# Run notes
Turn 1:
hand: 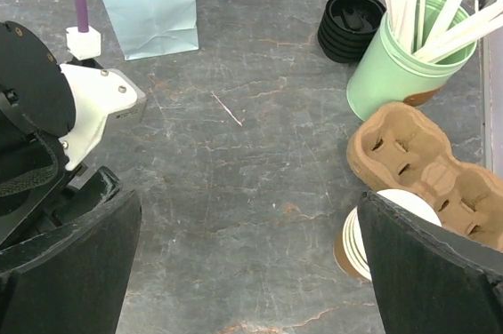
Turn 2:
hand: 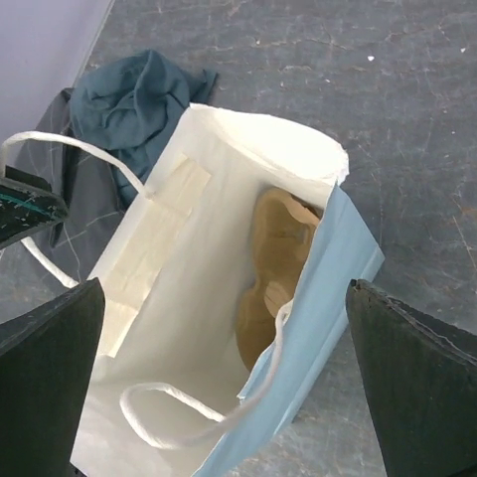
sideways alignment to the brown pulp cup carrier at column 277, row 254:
4.9 centimetres to the right.
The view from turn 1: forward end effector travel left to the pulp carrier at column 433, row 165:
19.6 centimetres.
